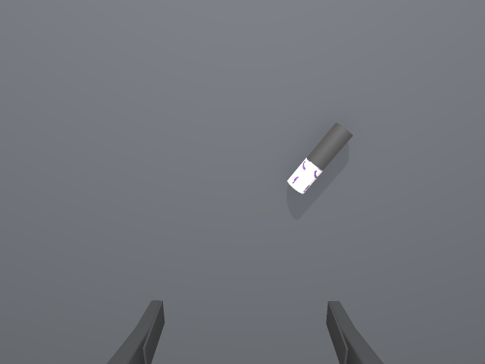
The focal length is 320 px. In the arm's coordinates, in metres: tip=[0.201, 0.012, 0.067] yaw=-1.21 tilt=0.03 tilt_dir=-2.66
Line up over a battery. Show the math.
Battery: pixel (320, 158)
Where the gripper would land: (244, 199)
Offset right in the image ≈ 0.063 m
Offset up in the image ≈ 0.043 m
Image right, in the arm's axes = (cos(yaw), sin(yaw)) = (cos(-1.21), sin(-1.21)) = (0.353, -0.936)
Image up, in the arm's axes = (-sin(yaw), cos(yaw)) = (0.936, 0.353)
Move = offset right * image right + offset up * image up = 0.063 * (0.353, -0.936) + 0.043 * (0.936, 0.353) = (0.062, -0.044) m
Goal = tip + move = (0.201, 0.012) + (0.062, -0.044) = (0.263, -0.032) m
Distance to move = sqrt(0.062^2 + (-0.044)^2) = 0.076 m
Lined up before the move (within 0.02 m)? 0.076 >= 0.02, so no
